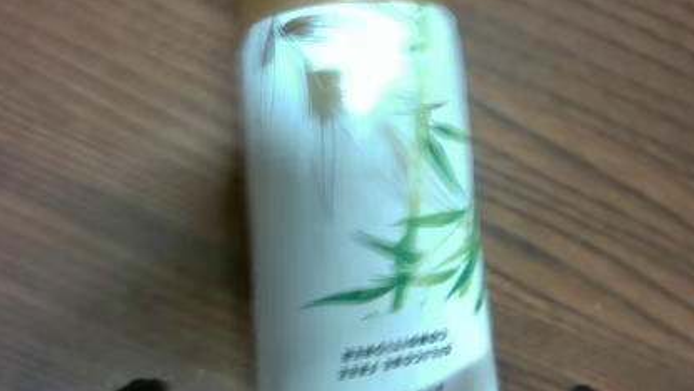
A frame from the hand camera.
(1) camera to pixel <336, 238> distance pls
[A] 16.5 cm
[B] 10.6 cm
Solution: [B]
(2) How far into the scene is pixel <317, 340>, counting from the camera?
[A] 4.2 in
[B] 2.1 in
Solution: [A]
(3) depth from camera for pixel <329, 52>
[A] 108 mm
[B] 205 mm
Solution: [A]
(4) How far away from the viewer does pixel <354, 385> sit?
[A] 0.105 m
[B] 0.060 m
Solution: [A]
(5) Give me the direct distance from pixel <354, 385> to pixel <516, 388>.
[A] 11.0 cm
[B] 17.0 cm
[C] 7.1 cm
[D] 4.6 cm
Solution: [C]
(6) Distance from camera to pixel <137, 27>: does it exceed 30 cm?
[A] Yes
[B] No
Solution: [B]
